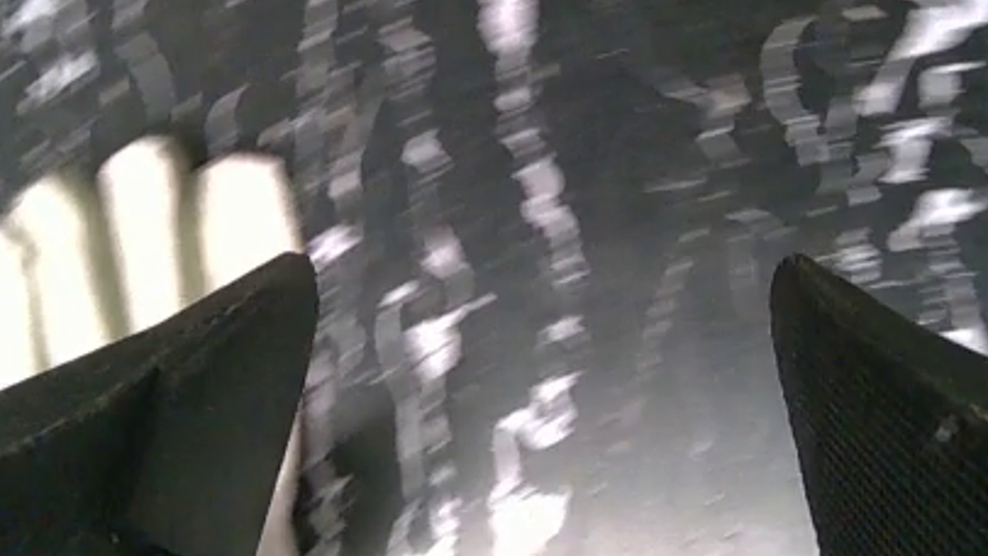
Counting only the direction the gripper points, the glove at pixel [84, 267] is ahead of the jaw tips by 10.7 cm.
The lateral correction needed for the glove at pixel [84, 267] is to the left.
